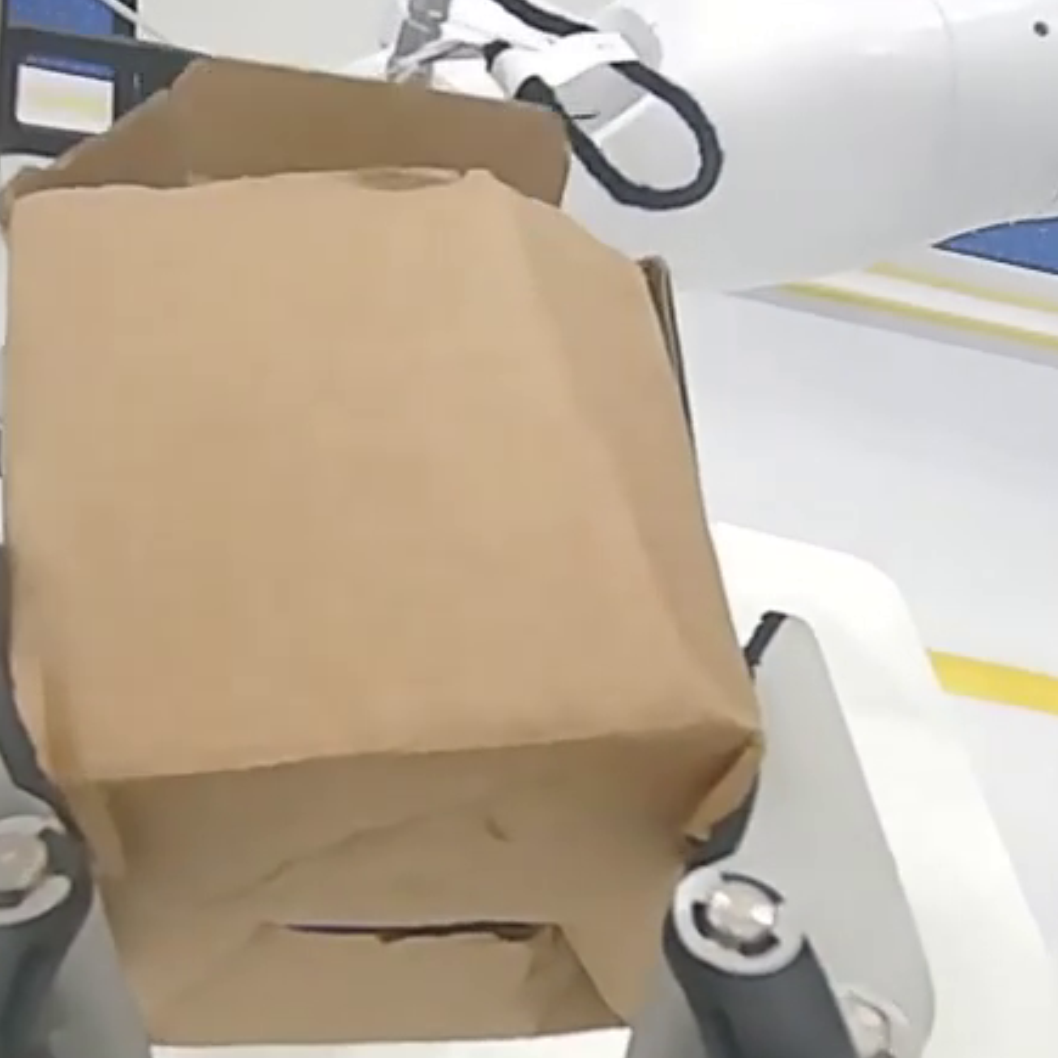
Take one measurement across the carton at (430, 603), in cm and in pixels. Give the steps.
Real size ≈ 6.7 cm
Edges: (14, 628), (723, 586)
Apparent size = √((723 − 14)² + (628 − 586)²) = 710 px
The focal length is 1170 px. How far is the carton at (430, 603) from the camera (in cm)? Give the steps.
Depth = focal length × real size / apparent size = 1170 × 6.7 / 710 = 11.0 cm
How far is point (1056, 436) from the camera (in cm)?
235.8
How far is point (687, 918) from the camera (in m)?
0.09
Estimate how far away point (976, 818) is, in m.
0.49
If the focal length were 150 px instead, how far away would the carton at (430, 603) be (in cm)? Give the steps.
Depth = focal length × real size / apparent size = 150 × 6.7 / 710 = 1.4 cm
